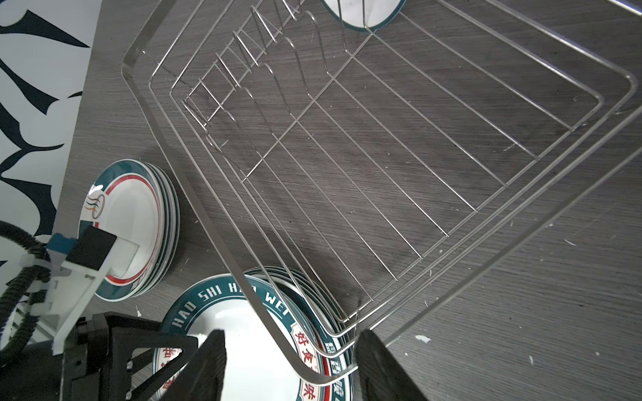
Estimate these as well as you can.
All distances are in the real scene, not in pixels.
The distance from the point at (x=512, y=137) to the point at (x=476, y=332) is 0.173 metres.
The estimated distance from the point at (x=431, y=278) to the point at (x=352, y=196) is 0.112 metres.
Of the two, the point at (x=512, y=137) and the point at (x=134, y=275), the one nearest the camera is the point at (x=512, y=137).
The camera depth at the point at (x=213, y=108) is 0.375 metres.
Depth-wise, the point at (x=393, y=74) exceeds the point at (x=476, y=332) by 0.049 metres.
